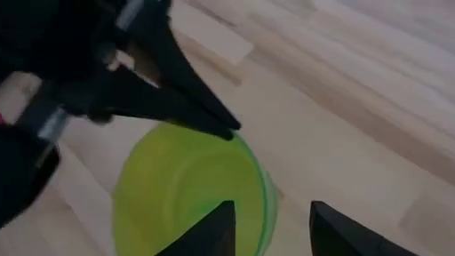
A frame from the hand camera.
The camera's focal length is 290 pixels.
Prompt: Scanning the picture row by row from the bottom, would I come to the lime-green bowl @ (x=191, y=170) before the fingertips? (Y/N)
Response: N.

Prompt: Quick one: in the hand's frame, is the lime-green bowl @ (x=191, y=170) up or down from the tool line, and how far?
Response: Down by 28 mm.

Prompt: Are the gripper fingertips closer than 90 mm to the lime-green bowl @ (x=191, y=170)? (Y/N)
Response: N.

